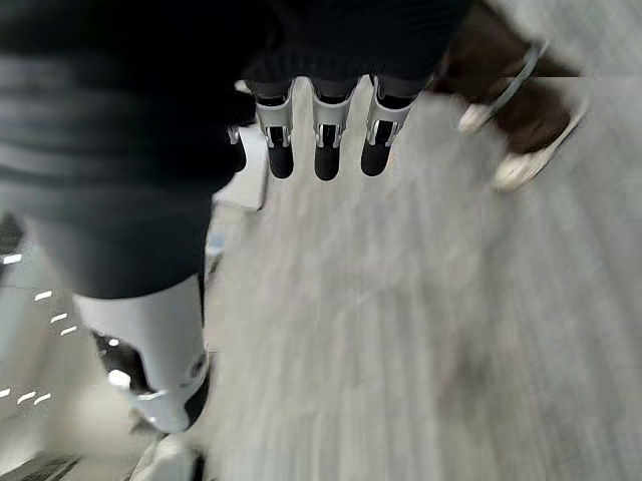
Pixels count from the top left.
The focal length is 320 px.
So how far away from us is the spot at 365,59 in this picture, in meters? The camera is 0.076 meters from the spot at 365,59.
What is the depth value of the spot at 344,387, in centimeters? It's about 123.8 centimeters away.
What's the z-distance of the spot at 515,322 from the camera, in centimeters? The camera is 79.2 centimeters from the spot at 515,322.
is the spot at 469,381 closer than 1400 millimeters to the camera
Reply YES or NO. YES.
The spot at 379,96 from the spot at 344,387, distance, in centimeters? Roughly 125.6 centimeters.
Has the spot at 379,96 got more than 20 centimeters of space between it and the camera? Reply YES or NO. NO.
